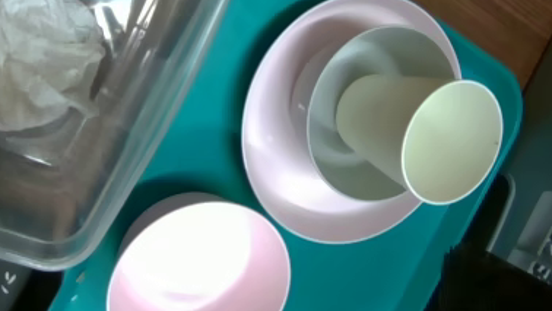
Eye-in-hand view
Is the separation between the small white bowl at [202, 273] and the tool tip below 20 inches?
Yes
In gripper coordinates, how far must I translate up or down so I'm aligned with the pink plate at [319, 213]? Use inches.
Down 6.7 inches
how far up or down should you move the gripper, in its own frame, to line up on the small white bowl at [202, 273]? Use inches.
Down 7.6 inches
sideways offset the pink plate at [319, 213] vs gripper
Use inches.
Right 3.0 inches
